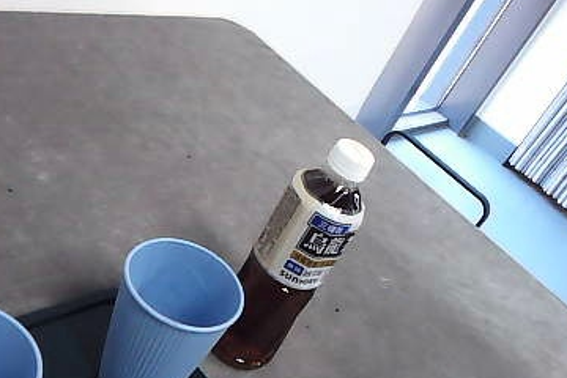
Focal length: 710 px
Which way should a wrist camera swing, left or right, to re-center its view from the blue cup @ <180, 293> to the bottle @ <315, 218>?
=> Right
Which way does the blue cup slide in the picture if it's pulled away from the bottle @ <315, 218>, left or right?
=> Left
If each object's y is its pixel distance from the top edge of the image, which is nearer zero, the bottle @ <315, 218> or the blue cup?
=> The bottle
